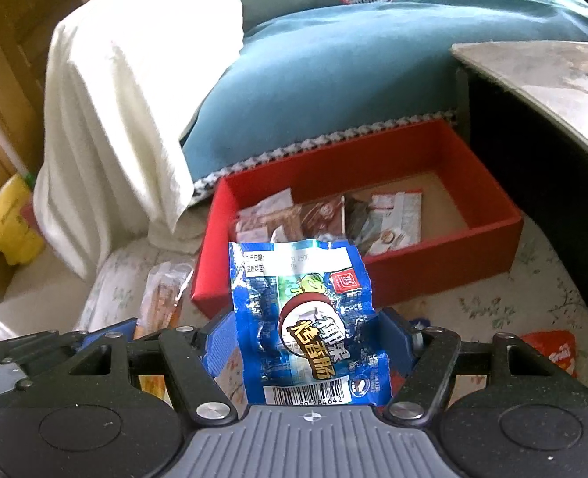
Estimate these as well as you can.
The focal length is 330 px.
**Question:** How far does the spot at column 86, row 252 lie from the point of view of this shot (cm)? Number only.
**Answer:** 48.7

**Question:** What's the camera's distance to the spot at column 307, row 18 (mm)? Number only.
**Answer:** 602

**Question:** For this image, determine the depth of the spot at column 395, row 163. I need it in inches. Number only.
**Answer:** 14.4

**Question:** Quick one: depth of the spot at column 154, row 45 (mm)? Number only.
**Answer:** 324

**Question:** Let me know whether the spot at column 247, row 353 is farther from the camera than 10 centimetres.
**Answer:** yes

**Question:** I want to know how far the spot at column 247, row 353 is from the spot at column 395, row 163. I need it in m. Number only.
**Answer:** 0.309

